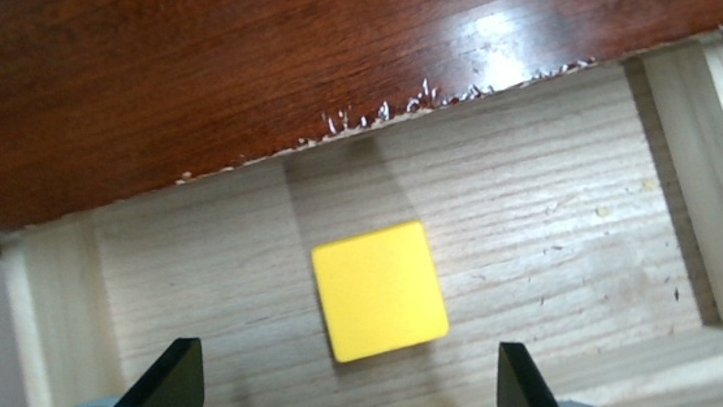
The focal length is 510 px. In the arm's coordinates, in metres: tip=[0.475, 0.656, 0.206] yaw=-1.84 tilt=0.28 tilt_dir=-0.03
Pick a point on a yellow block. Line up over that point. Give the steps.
Yellow block: pixel (377, 282)
Going straight down, the gripper lands at: (368, 331)
Offset right in the image ≈ 0.004 m
Offset up in the image ≈ 0.020 m
Image right, in the arm's axes = (cos(yaw), sin(yaw)) = (cos(-1.84), sin(-1.84)) = (-0.266, -0.964)
Image up, in the arm's axes = (-sin(yaw), cos(yaw)) = (0.964, -0.266)
Move = offset right × image right + offset up × image up = 0.004 × (-0.266, -0.964) + 0.020 × (0.964, -0.266) = (0.018, -0.009) m
Goal = tip + move = (0.475, 0.656) + (0.018, -0.009) = (0.493, 0.647) m
Distance to move = √(0.018² + (-0.009)²) = 0.02012 m
Lined up to begin with (within 0.02 m)? 0.02012 ≥ 0.02, so no
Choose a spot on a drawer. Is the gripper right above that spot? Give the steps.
Drawer: pixel (597, 207)
Going straight down, the gripper lands at: (368, 331)
Offset right in the image ≈ 0.112 m
Offset up in the image ≈ 0.053 m
Image right, in the arm's axes = (cos(yaw), sin(yaw)) = (cos(-1.84), sin(-1.84)) = (-0.266, -0.964)
Image up, in the arm's axes = (-sin(yaw), cos(yaw)) = (0.964, -0.266)
Move = offset right × image right + offset up × image up = 0.112 × (-0.266, -0.964) + 0.053 × (0.964, -0.266) = (0.021, -0.122) m
Goal = tip + move = (0.475, 0.656) + (0.021, -0.122) = (0.496, 0.534) m
Distance to move = √(0.021² + (-0.122)²) = 0.124 m
Lined up (within 0.02 m)? 0.124 ≥ 0.02, so no
